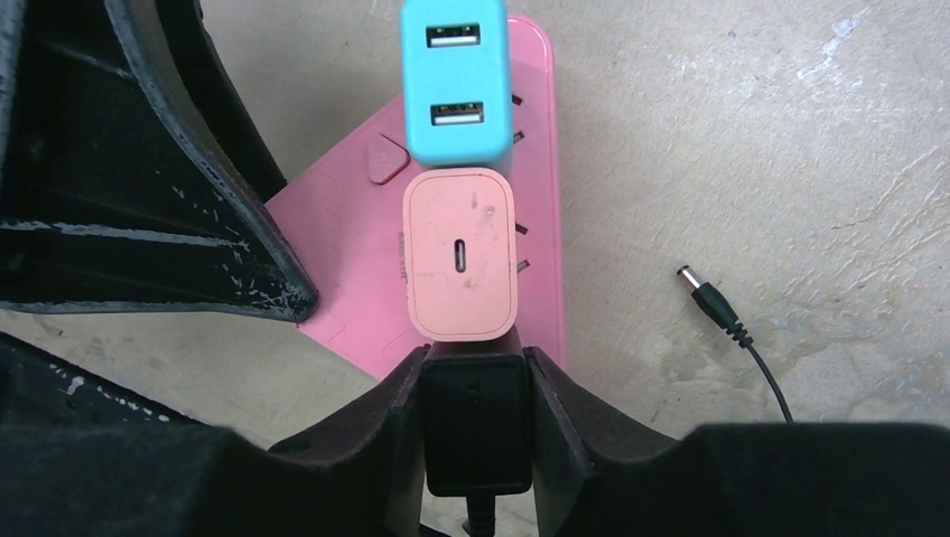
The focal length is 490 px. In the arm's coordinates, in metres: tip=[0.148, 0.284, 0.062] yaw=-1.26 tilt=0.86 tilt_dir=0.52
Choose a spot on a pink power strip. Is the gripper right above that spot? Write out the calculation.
Pink power strip: pixel (334, 209)
Going straight down, the gripper lands at: (478, 361)
Offset right in the picture ≈ -0.050 m
Offset up in the picture ≈ 0.048 m
Picture right, in the arm's axes = (cos(yaw), sin(yaw)) = (cos(-1.26), sin(-1.26)) = (0.306, -0.952)
Picture up, in the arm's axes = (-sin(yaw), cos(yaw)) = (0.952, 0.306)
Move = offset right × picture right + offset up × picture up = -0.050 × (0.306, -0.952) + 0.048 × (0.952, 0.306) = (0.030, 0.062) m
Goal = tip + move = (0.148, 0.284) + (0.030, 0.062) = (0.178, 0.346) m
Length of the move = √(0.030² + 0.062²) = 0.069 m
Lined up (within 0.02 m)? 0.069 ≥ 0.02, so no
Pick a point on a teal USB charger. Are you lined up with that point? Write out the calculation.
Teal USB charger: pixel (453, 30)
Going straight down, the gripper lands at: (478, 361)
Offset right in the picture ≈ 0.003 m
Offset up in the picture ≈ 0.082 m
Picture right, in the arm's axes = (cos(yaw), sin(yaw)) = (cos(-1.26), sin(-1.26)) = (0.306, -0.952)
Picture up, in the arm's axes = (-sin(yaw), cos(yaw)) = (0.952, 0.306)
Move = offset right × picture right + offset up × picture up = 0.003 × (0.306, -0.952) + 0.082 × (0.952, 0.306) = (0.079, 0.022) m
Goal = tip + move = (0.148, 0.284) + (0.079, 0.022) = (0.227, 0.306) m
Length of the move = √(0.079² + 0.022²) = 0.082 m
Lined up (within 0.02 m)? 0.082 ≥ 0.02, so no
